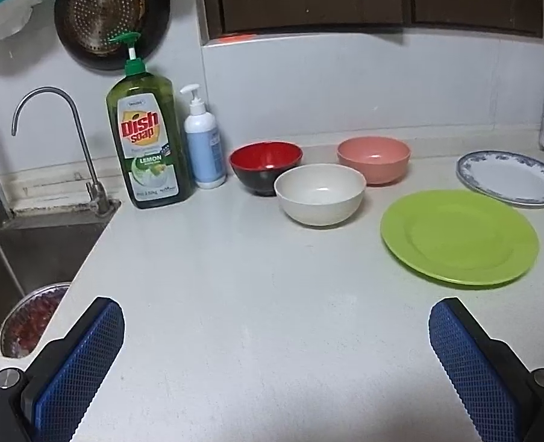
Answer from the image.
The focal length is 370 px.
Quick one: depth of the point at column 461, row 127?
63.2 cm
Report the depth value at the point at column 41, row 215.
63.1 cm
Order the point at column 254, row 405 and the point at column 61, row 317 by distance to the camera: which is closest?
the point at column 254, row 405
